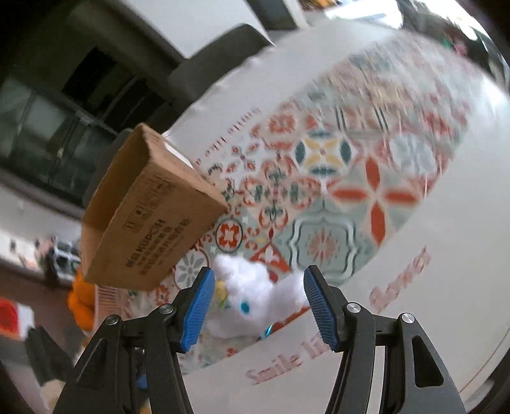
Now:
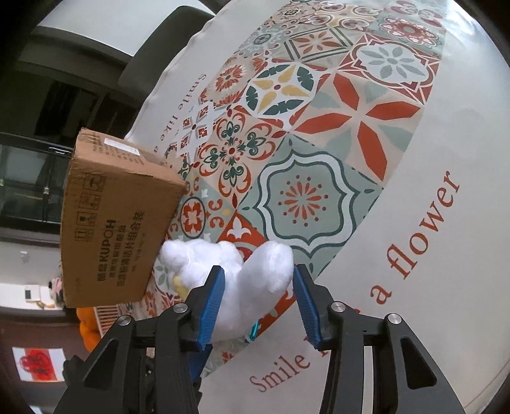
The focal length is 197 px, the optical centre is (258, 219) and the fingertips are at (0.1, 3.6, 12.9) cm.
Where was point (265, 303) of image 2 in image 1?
[288, 310]
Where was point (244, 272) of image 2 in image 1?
[277, 287]
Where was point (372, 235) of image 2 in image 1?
[363, 280]
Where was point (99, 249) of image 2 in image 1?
[140, 240]
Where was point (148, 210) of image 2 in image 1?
[192, 220]
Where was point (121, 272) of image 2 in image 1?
[149, 263]
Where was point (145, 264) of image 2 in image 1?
[169, 262]
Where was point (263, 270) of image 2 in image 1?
[293, 287]
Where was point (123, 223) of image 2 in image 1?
[171, 225]
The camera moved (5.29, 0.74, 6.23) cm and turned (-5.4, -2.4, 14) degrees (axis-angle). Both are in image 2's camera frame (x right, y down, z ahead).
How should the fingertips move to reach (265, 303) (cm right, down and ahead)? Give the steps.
Match in image 1: (288, 310)
Lens distortion: too large to triangulate
Estimated depth ~ 11.3 cm
Right of the camera ~ 0.5 cm
Down from the camera ~ 5.1 cm
Offset = (right, down, depth) - fingertips = (0.5, 5.1, 11.3) - (0.1, 3.6, 12.9) = (0.4, 1.5, -1.6) cm
Between the fingers? maybe
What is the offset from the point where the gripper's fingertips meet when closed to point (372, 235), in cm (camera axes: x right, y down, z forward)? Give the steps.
Match in image 1: (363, 280)
Lens distortion: too large to triangulate
Estimated depth ~ 12.9 cm
Right of the camera ~ 8.5 cm
Down from the camera ~ 1.2 cm
Offset = (right, down, depth) - fingertips = (8.5, 1.2, 12.9) - (0.1, 3.6, 12.9) = (8.4, -2.4, 0.0) cm
Between the fingers? no
